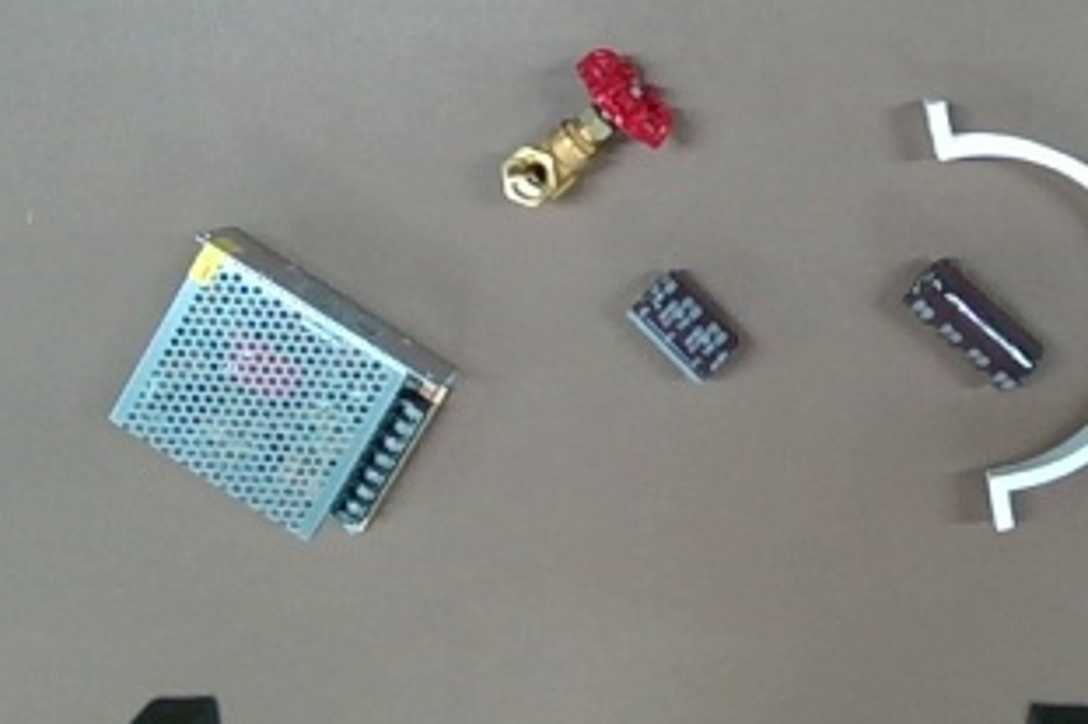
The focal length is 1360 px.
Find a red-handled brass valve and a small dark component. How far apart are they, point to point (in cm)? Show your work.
Red-handled brass valve: pixel (620, 103), depth ≈ 58.3 cm
Small dark component: pixel (949, 302), depth ≈ 60.4 cm
Difference across the image ≈ 16.8 cm
Depth difference = 60.4 − 58.3 = 2.1 cm
Straight-line distance = √(difference across the image² + depth difference²) = √(16.8² + 2.1²) = 16.9 cm
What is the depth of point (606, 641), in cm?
66.6
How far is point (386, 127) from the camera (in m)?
0.635
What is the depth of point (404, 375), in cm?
61.5
